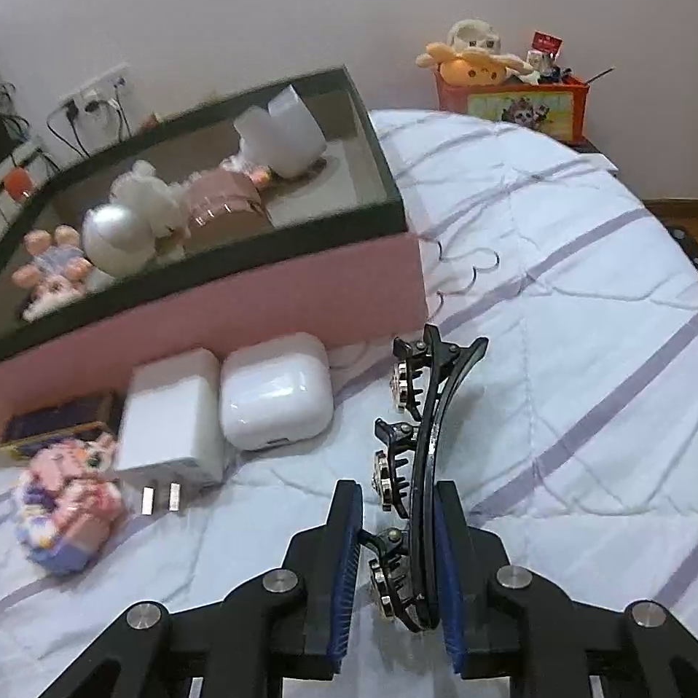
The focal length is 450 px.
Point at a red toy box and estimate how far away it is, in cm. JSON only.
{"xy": [514, 100], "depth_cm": 81.8}
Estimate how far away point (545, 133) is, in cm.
88.6
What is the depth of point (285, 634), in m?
0.066
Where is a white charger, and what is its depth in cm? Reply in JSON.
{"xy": [172, 424], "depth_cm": 14.9}
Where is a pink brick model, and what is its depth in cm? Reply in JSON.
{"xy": [70, 504], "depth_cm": 13.2}
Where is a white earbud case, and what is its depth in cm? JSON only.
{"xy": [277, 402], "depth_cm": 15.1}
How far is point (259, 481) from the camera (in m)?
0.150
